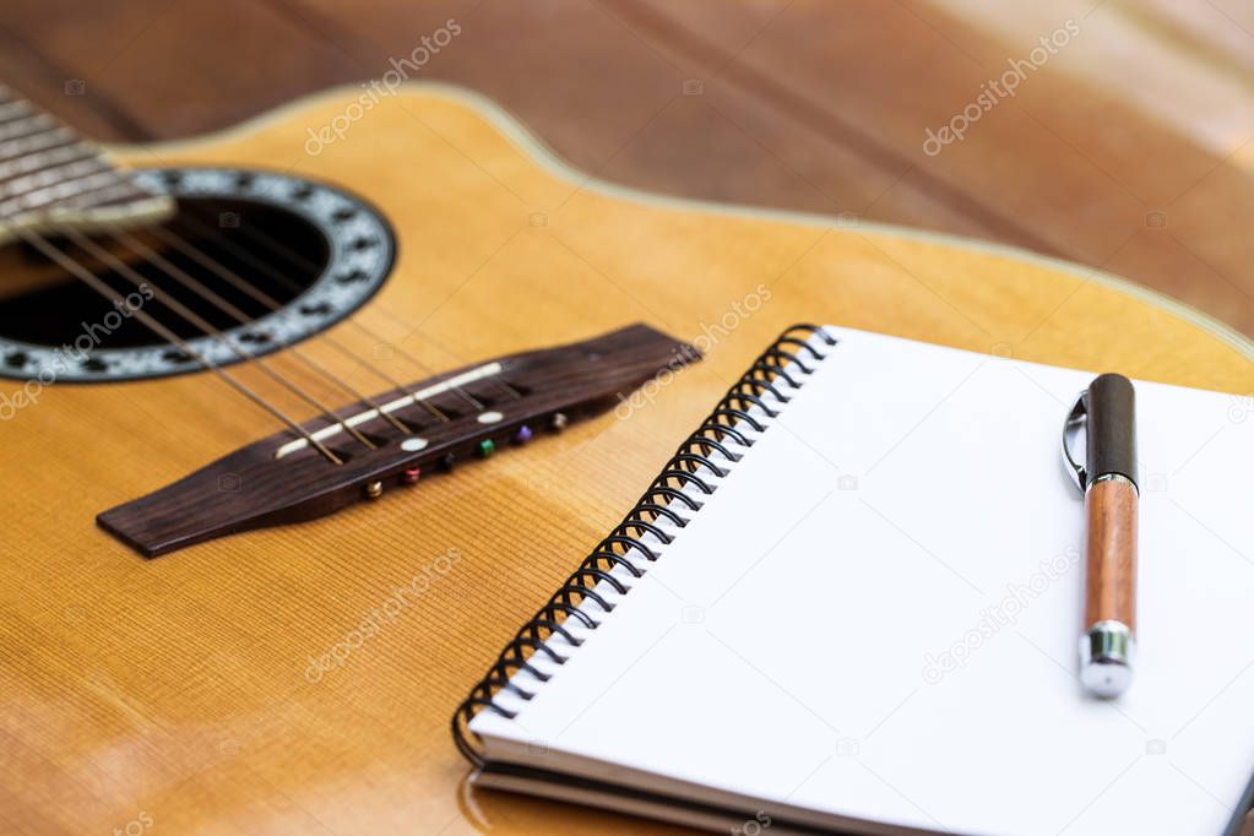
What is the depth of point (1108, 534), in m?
0.80
